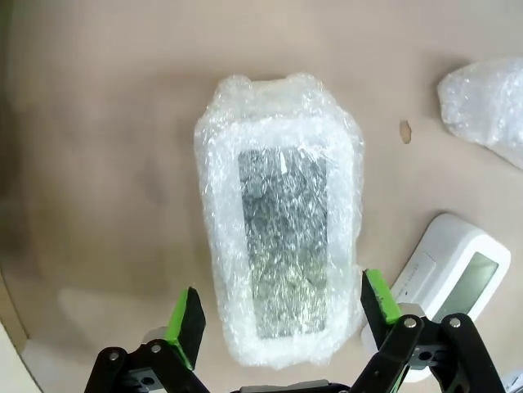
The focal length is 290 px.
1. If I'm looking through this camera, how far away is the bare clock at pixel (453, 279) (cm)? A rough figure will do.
around 18 cm
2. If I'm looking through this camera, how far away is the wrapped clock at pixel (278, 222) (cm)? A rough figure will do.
around 15 cm
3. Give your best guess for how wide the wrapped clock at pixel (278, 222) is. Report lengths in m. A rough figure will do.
around 0.08 m
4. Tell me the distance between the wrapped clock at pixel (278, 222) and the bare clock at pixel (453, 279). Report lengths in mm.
around 141 mm
